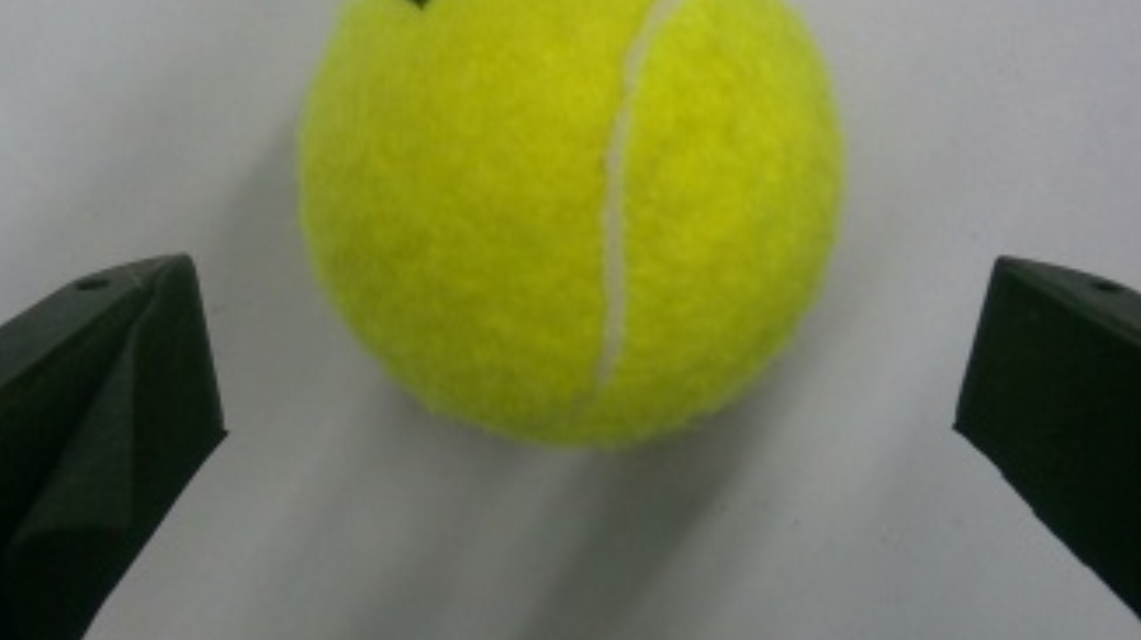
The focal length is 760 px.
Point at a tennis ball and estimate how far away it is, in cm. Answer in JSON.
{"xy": [568, 141], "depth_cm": 6.9}
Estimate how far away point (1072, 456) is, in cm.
7.5
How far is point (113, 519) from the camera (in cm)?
6.9
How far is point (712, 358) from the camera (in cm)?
7.9
